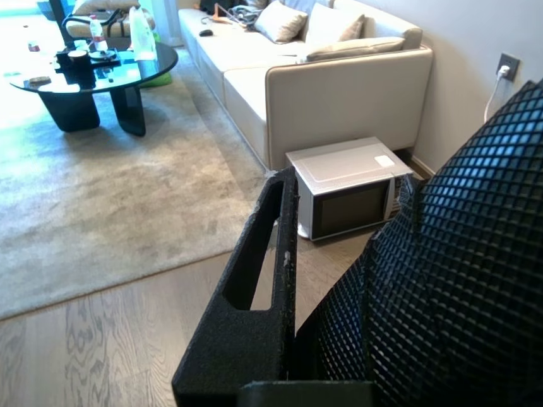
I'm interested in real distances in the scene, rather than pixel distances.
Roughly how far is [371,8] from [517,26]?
2.805ft

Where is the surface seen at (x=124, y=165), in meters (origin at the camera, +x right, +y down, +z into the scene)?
(-0.809, -0.214, 2.341)

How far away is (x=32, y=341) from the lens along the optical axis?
1.512 meters

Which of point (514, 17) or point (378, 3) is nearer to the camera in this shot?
point (514, 17)

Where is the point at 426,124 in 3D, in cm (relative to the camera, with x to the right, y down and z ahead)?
(78.0, -39.6, 195.6)

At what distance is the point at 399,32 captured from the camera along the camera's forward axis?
5.897 ft

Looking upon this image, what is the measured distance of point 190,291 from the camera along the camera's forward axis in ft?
5.388

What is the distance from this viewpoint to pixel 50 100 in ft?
7.891

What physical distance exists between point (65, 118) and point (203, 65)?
90.9 cm

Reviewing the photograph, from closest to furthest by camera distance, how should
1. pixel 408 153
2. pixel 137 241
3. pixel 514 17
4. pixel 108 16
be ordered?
1. pixel 514 17
2. pixel 137 241
3. pixel 408 153
4. pixel 108 16

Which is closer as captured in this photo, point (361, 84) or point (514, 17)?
point (514, 17)

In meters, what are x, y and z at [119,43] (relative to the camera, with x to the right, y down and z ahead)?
(-0.875, -0.928, 2.438)

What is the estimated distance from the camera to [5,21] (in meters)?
4.431

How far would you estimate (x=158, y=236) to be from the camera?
189.1 cm

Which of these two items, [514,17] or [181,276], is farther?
[181,276]

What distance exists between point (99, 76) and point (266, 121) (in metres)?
1.066

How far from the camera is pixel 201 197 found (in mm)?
2098

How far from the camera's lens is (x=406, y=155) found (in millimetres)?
2170

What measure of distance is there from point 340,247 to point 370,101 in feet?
2.264

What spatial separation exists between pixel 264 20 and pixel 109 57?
1045mm

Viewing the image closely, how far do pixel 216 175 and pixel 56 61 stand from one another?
1016mm

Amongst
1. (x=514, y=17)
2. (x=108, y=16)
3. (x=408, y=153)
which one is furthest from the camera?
(x=108, y=16)

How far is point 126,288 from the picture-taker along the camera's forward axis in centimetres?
167.4
